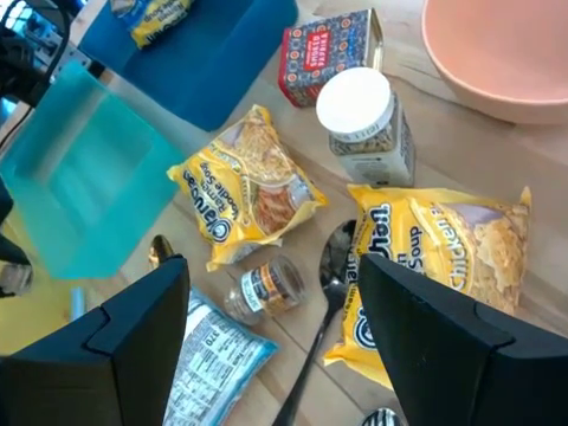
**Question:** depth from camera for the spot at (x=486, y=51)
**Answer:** Its depth is about 11.9 in.

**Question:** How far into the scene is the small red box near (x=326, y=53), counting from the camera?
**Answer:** Close to 13.2 in.

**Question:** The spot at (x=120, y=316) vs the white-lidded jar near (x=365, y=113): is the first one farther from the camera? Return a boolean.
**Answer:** false

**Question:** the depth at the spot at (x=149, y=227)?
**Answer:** Approximately 16.6 in.

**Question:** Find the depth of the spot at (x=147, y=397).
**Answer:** 2.8 in from the camera.

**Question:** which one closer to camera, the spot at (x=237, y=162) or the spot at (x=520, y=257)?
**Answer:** The spot at (x=520, y=257), by the look of it.

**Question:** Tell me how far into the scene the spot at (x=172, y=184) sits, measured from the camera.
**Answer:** 16.0 in from the camera.

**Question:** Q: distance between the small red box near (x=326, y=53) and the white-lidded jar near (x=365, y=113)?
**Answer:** Just about 5.2 in.

